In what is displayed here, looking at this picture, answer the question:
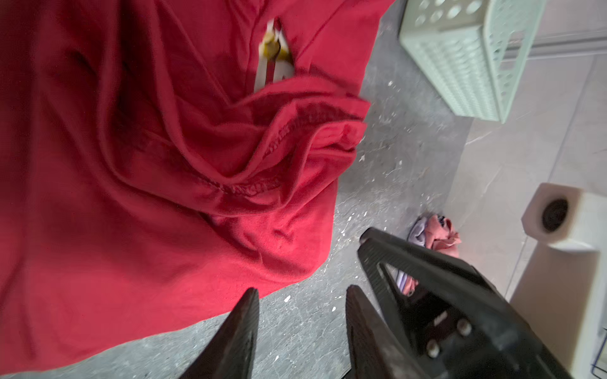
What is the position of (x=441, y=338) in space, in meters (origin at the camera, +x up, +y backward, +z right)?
(-0.084, -0.120, 0.078)

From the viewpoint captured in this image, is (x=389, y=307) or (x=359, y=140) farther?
(x=359, y=140)

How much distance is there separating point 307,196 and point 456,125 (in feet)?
1.62

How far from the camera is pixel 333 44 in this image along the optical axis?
0.550 ft

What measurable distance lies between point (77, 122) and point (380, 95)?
9.93 inches

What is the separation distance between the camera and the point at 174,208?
100 mm

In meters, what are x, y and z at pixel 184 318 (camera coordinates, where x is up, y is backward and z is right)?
(-0.076, -0.125, -0.070)

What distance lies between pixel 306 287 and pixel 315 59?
0.22 metres

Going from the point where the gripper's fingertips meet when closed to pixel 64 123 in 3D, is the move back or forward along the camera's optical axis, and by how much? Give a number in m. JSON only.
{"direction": "back", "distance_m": 0.018}

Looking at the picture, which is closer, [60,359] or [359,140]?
[60,359]

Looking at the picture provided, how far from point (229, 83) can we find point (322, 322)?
0.968ft

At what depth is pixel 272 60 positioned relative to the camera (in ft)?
0.48

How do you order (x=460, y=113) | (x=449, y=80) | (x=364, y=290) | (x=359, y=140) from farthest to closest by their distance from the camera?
(x=460, y=113) > (x=364, y=290) > (x=449, y=80) > (x=359, y=140)

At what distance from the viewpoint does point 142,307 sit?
0.355 feet

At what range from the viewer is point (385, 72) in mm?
242

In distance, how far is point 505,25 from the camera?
1.314 ft

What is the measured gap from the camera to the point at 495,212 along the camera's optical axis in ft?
1.89

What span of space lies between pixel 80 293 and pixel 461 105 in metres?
0.51

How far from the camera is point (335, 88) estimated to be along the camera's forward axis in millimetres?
164

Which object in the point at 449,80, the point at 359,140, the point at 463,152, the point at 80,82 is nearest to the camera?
the point at 80,82

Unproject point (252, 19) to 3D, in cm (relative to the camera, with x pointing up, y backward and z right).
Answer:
(8.2, -11.5, -2.8)

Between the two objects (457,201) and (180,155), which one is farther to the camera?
(457,201)

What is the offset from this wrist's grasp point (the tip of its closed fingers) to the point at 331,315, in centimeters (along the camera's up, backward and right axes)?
(-12.8, -20.7, 4.1)

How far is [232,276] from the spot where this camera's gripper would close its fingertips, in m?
0.05

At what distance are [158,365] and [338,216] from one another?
0.19 meters

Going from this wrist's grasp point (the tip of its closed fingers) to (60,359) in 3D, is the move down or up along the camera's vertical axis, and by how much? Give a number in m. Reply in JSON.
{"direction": "down", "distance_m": 0.027}

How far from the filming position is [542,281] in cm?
11.8
